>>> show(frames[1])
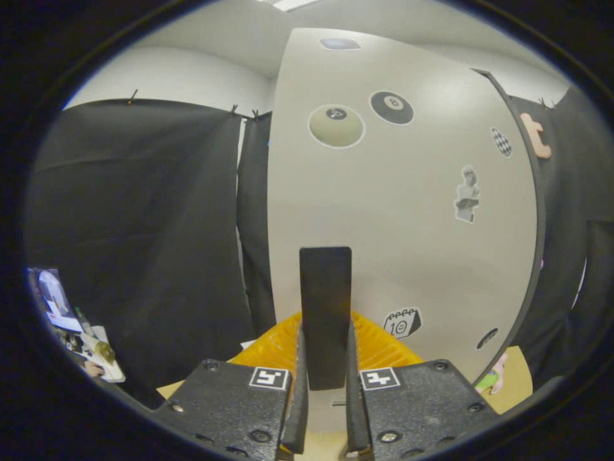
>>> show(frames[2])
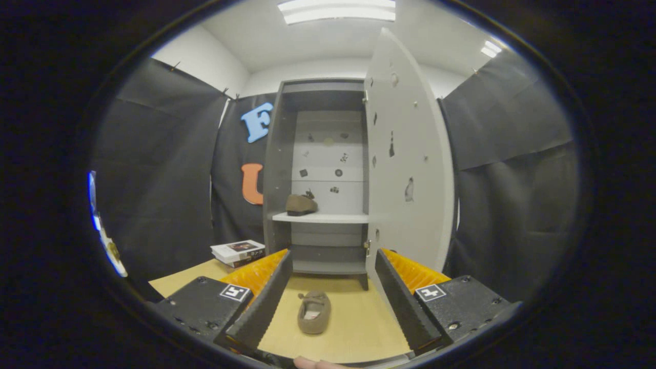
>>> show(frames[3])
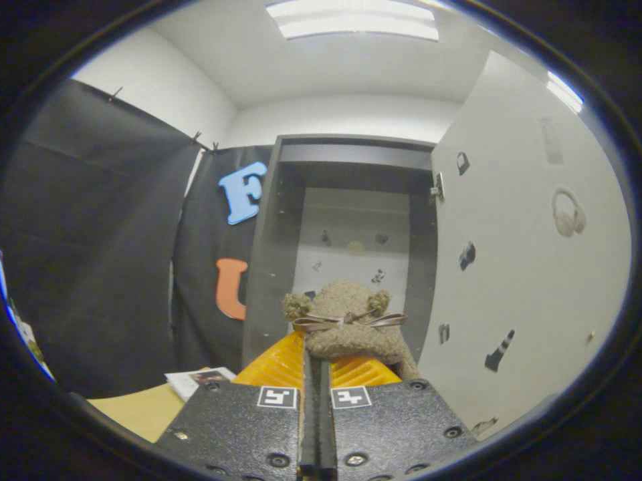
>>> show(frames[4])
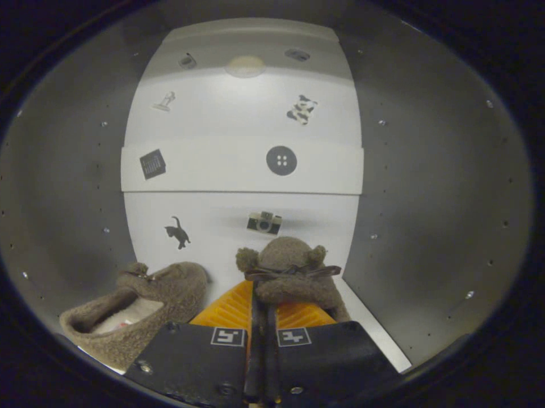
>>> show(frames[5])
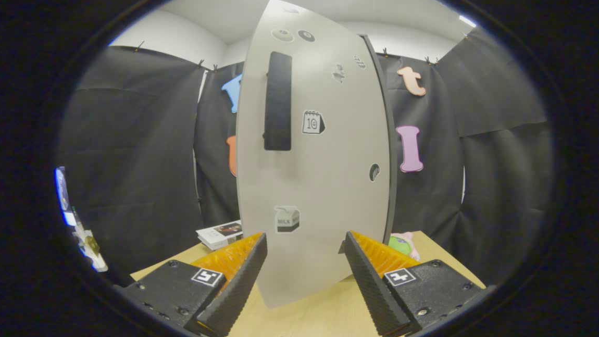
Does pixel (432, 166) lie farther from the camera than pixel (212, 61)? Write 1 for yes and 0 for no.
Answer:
0
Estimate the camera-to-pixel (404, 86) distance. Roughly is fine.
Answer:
Depth: 78 centimeters.
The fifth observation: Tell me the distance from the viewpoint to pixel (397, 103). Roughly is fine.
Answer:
81 centimeters.
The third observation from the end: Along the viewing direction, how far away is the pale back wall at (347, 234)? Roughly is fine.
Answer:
I'd say 63 centimeters.
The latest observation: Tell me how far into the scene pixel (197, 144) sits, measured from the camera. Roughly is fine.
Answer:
About 95 centimeters from the camera.
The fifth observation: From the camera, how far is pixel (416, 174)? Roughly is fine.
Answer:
80 centimeters or so.
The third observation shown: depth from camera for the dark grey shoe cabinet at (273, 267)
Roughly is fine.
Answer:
The camera is 47 centimeters from the dark grey shoe cabinet at (273, 267).
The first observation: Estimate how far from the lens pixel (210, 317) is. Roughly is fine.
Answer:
Close to 85 centimeters.
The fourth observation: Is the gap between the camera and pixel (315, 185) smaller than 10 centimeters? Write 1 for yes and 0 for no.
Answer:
0
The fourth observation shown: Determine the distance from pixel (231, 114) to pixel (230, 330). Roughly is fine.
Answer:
That's roughly 23 centimeters.
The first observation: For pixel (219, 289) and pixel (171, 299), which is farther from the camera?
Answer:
Probably pixel (219, 289).
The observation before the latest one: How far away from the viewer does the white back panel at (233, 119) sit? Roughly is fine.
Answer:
19 centimeters, roughly.
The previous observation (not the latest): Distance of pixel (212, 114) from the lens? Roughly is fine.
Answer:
Depth: 19 centimeters.
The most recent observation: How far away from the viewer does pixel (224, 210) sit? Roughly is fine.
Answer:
Its depth is about 97 centimeters.
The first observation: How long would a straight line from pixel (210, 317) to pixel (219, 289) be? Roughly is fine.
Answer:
My estimate is 18 centimeters.
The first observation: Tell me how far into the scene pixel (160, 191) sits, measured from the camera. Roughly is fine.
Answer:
That's 73 centimeters.
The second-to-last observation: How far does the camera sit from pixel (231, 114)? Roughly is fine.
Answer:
About 19 centimeters from the camera.
